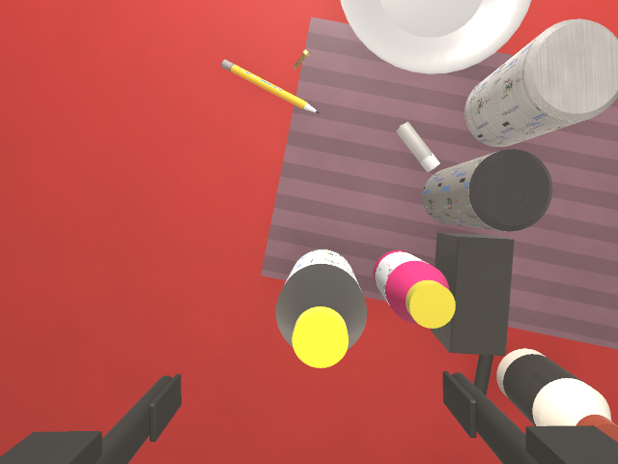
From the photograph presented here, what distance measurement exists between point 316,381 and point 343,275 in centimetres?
18.8

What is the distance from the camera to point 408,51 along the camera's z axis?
371 mm

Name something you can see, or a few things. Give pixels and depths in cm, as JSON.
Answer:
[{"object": "can", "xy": [491, 191], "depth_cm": 25.7}, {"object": "pen", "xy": [267, 86], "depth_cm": 38.3}, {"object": "bottle", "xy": [322, 323], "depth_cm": 21.3}, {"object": "block", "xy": [476, 291], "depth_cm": 33.2}, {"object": "battery", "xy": [417, 147], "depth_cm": 37.4}]

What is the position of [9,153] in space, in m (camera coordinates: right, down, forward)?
(-0.303, -0.079, 0.406)

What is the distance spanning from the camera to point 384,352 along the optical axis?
403 millimetres

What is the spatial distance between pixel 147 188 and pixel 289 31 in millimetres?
207

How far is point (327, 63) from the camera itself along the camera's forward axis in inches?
15.23

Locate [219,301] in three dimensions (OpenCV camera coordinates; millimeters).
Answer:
(-90, 70, 407)

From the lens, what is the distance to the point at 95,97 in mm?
400

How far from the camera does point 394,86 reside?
1.265 ft

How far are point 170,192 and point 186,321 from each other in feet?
0.43

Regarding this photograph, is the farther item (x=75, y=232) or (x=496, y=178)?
(x=75, y=232)

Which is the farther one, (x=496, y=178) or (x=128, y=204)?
(x=128, y=204)

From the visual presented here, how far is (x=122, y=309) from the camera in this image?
0.41 meters

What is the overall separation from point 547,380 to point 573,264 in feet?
0.40

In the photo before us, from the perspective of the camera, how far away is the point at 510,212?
0.26 meters

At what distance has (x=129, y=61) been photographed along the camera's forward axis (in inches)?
15.60
